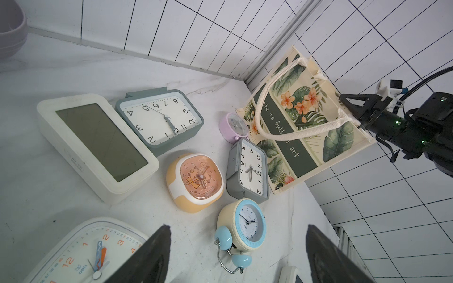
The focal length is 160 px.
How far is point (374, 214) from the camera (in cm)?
56.0
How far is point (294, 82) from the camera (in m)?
0.394
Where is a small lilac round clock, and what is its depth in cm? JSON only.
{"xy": [233, 128], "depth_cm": 43.4}
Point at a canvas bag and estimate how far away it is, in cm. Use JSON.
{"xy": [302, 104], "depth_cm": 38.6}
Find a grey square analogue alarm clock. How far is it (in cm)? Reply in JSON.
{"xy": [247, 180], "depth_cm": 36.8}
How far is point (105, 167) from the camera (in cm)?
19.4
